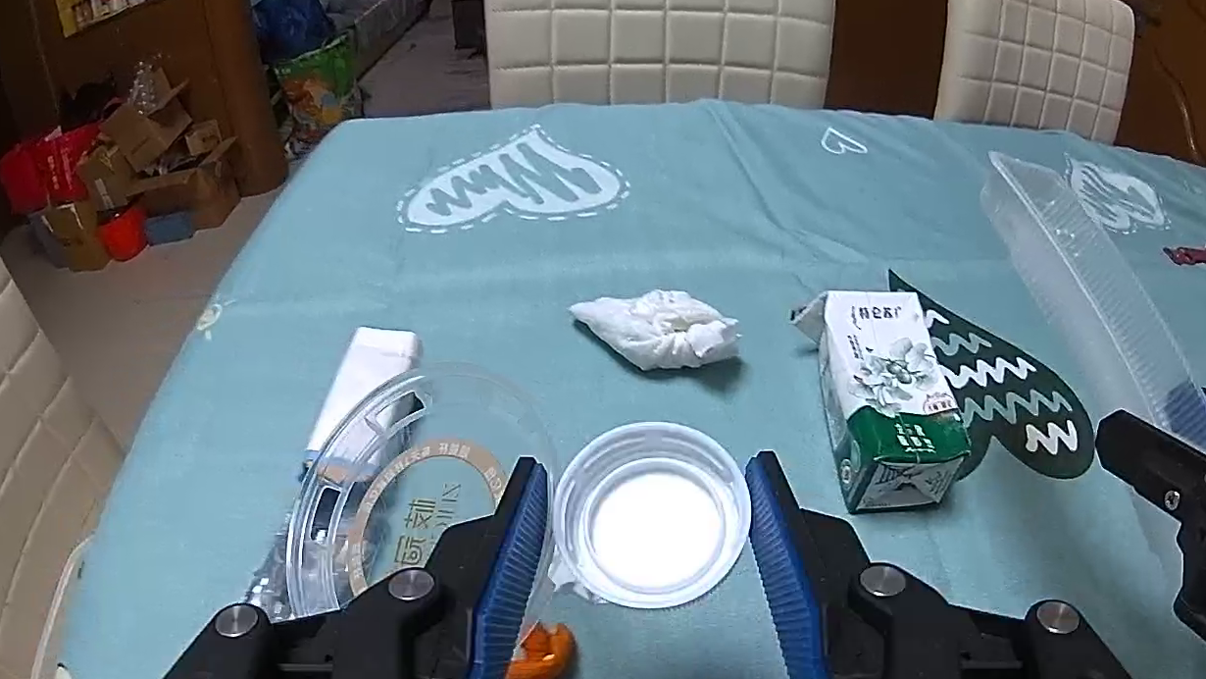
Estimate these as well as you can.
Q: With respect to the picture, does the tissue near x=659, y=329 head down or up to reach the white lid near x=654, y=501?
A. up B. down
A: B
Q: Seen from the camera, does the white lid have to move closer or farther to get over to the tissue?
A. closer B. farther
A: B
